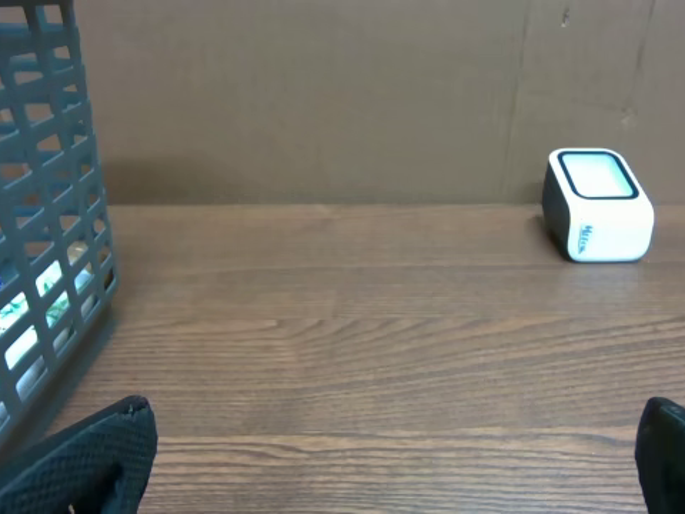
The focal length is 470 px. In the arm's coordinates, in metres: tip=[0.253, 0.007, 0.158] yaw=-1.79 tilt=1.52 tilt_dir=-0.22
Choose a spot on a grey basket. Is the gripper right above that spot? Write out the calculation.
Grey basket: at (17, 184)
Where the gripper would land: below the image
Offset right in the image ≈ -0.214 m
Offset up in the image ≈ 0.186 m
Image right, in the arm's axes = (cos(yaw), sin(yaw)) = (cos(-1.79), sin(-1.79)) = (-0.217, -0.976)
Image up, in the arm's axes = (-sin(yaw), cos(yaw)) = (0.976, -0.217)
Move = offset right * image right + offset up * image up = -0.214 * (-0.217, -0.976) + 0.186 * (0.976, -0.217) = (0.228, 0.169) m
Goal = tip + move = (0.253, 0.007) + (0.228, 0.169) = (0.481, 0.176) m
Length of the move = sqrt(0.228^2 + 0.169^2) = 0.284 m
Lined up (within 0.02 m)? 0.284 >= 0.02, so no
